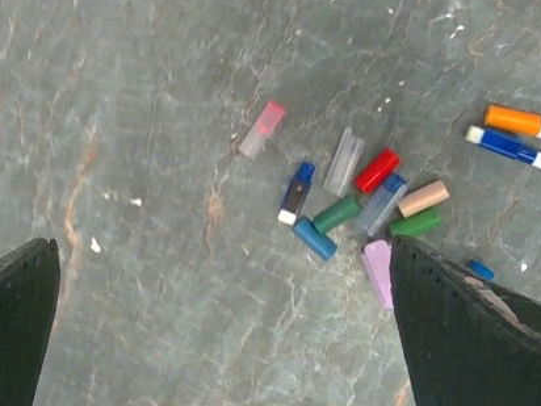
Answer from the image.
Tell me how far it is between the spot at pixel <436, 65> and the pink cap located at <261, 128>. About 4.5 in
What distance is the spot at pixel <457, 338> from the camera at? About 4.3 in
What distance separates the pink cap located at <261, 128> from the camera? About 14.5 in
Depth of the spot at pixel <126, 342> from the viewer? About 16.4 in
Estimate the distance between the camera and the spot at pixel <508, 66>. About 13.7 in
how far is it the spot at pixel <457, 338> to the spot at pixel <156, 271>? About 12.6 in
